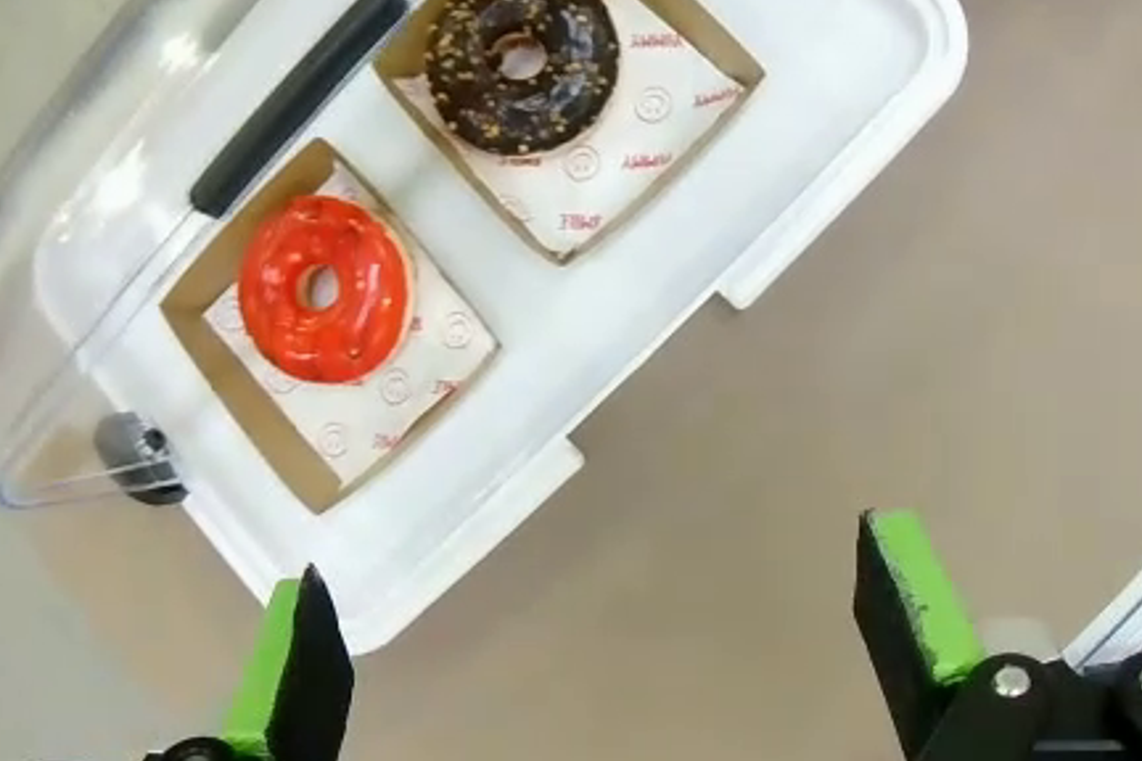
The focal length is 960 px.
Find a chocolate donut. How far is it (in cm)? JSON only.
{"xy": [522, 11], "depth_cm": 43.9}
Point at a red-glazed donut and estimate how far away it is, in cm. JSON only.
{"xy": [339, 342], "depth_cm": 45.3}
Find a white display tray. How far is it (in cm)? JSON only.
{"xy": [857, 33], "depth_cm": 42.2}
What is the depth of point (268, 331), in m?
0.460
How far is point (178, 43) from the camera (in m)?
0.317
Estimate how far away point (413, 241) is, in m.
0.463
